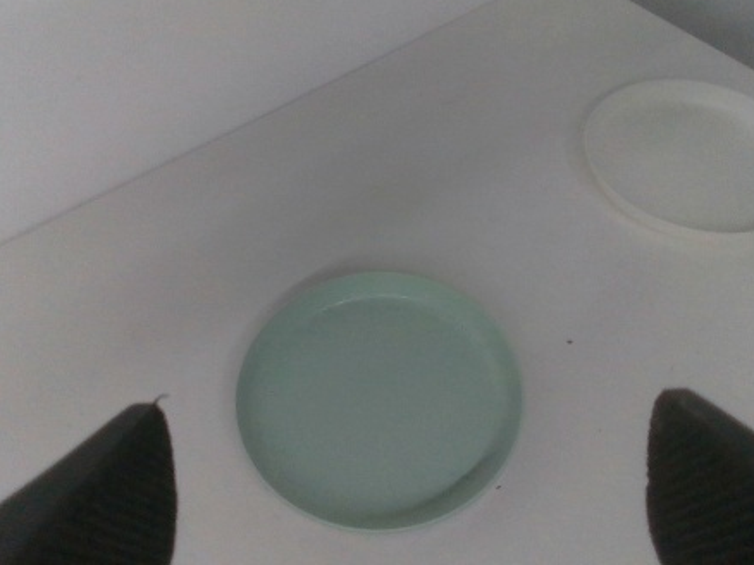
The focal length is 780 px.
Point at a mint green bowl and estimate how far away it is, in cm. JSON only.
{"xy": [381, 383], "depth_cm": 54.0}
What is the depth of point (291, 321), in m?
0.570
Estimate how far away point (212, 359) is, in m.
0.563
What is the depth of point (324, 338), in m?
0.567
